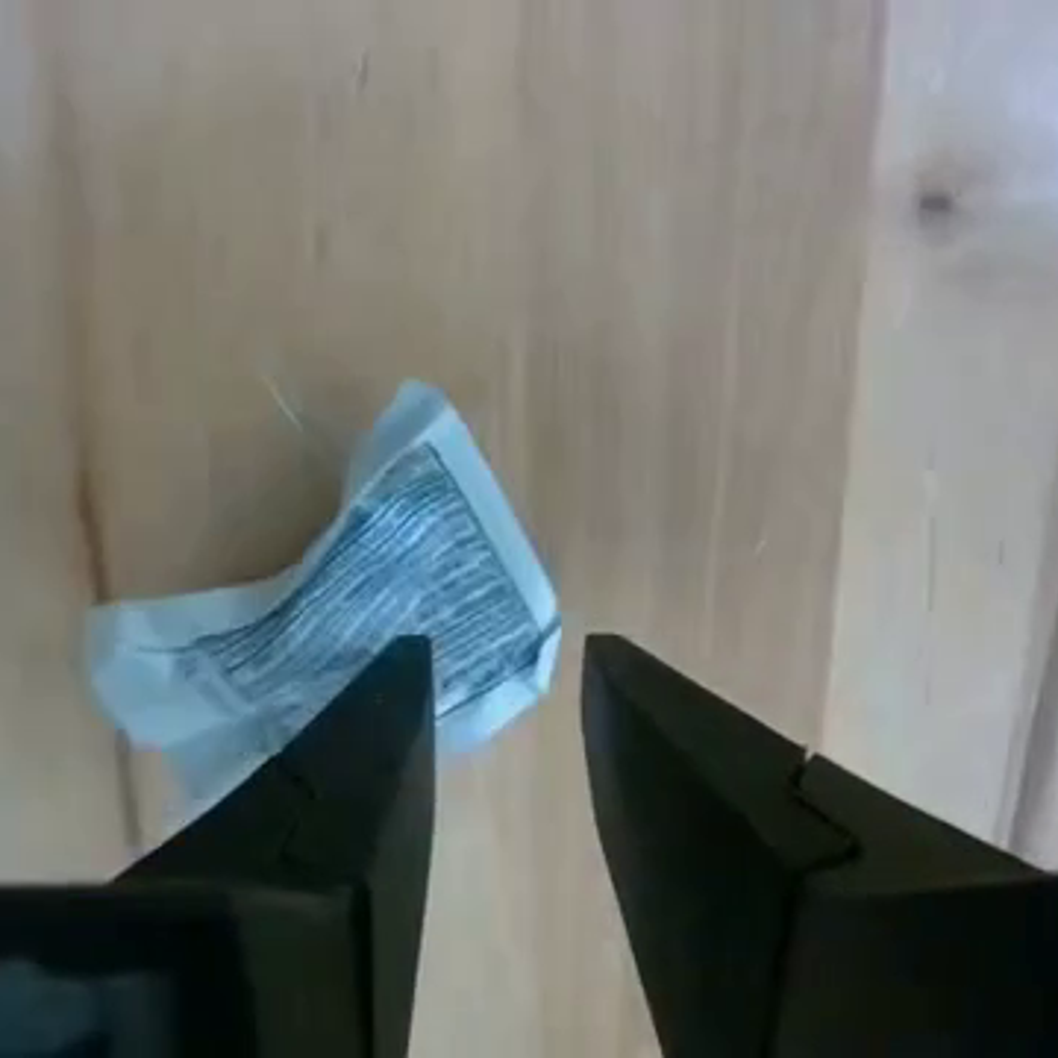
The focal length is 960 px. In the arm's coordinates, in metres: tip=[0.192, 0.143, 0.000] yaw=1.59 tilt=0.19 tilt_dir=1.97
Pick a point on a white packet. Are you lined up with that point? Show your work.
White packet: at (218, 662)
Where the gripper would land: (516, 654)
Error right in the image ≈ -0.036 m
Error up in the image ≈ 0.002 m
Image right, in the arm's axes = (cos(yaw), sin(yaw)) = (cos(1.59), sin(1.59)) = (-0.019, 1.000)
Image up, in the arm's axes = (-sin(yaw), cos(yaw)) = (-1.000, -0.019)
Move = error right · image right + error up · image up = -0.036 · (-0.019, 1.000) + 0.002 · (-1.000, -0.019) = (-0.001, -0.036) m
New position = tip + move = (0.192, 0.143) + (-0.001, -0.036) = (0.191, 0.107) m
Distance to move = √((-0.001)² + (-0.036)²) = 0.036 m
Lined up (within 0.02 m)? 0.036 ≥ 0.02, so no
